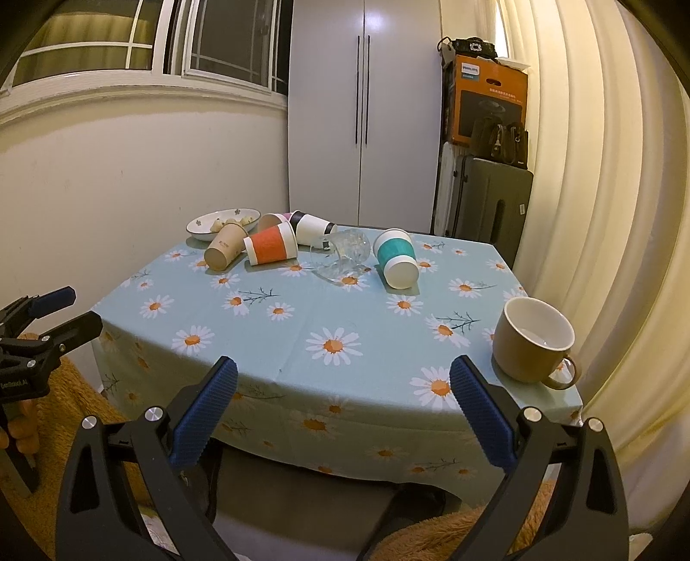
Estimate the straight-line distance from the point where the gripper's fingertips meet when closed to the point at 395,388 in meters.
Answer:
0.15

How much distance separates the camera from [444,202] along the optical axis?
1.49 m

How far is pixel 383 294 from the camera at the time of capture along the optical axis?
16.05 inches

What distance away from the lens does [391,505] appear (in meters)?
0.43

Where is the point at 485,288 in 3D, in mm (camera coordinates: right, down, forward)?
(257, 3, 426)

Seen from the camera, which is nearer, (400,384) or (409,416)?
(409,416)

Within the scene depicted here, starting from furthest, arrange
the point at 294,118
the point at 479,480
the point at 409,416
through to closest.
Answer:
the point at 294,118 → the point at 479,480 → the point at 409,416

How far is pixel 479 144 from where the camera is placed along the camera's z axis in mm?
1013

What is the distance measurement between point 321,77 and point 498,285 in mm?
1674

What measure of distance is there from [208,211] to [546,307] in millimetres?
1207

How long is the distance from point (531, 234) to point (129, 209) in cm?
165.4

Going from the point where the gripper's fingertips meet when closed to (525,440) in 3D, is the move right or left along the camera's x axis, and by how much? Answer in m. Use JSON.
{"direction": "right", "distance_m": 0.053}

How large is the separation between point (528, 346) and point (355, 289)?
271 millimetres

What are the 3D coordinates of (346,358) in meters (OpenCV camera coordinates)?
(0.006, 0.081, 0.291)

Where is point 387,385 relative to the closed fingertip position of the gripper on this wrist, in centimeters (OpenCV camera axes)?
(4.5, 6.5, 12.8)

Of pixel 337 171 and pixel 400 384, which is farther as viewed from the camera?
pixel 337 171

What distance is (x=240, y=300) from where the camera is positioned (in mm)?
385

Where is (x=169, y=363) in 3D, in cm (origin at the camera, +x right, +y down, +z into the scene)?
(-23.3, 10.4, 29.1)

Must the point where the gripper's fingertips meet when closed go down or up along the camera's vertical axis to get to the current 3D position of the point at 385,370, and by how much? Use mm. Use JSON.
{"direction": "down", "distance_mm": 55}

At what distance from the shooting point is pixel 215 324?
33.1 cm

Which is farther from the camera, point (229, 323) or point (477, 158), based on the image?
point (477, 158)

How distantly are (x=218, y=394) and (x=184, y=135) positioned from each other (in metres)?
1.07

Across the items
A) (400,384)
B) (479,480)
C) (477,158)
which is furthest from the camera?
(477,158)

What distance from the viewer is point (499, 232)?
3.710ft

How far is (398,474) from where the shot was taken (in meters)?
0.32

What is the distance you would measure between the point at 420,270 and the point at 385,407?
0.981 feet

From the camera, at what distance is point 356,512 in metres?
0.42
